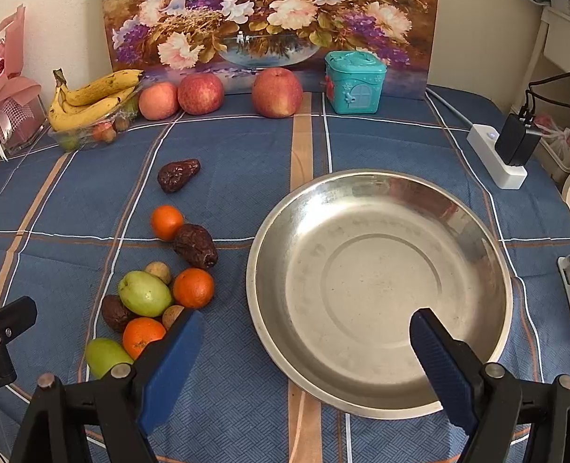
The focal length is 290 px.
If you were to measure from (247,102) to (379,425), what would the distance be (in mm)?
477

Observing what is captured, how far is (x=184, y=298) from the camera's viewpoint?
0.741 feet

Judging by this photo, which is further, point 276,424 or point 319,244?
point 319,244

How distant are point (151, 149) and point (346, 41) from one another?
1.154 ft

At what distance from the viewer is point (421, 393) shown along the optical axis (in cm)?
17.3

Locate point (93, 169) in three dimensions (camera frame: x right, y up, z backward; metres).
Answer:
(-0.304, 0.098, -0.375)

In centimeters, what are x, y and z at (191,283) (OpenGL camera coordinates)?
(-7.8, -4.2, -22.8)

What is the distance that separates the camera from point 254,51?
415 millimetres

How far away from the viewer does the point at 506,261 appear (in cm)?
24.6

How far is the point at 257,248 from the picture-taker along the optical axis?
240mm

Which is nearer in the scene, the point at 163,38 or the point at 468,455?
the point at 468,455

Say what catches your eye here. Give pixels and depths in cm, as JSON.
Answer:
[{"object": "green apple", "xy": [144, 292], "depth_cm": 20.8}, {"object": "teal box", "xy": [355, 82], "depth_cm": 36.5}, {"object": "power strip", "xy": [492, 157], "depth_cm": 31.8}, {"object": "empty steel plate", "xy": [376, 287], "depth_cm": 24.7}, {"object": "orange", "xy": [193, 287], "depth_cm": 22.7}]

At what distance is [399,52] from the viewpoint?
1.283 ft

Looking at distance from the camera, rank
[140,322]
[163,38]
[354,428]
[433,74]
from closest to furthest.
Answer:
[354,428], [140,322], [163,38], [433,74]

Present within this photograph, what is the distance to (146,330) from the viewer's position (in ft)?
0.667

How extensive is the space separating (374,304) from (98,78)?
27.97 inches

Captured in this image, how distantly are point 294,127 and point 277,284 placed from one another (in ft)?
0.777

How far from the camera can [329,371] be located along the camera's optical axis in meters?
0.201
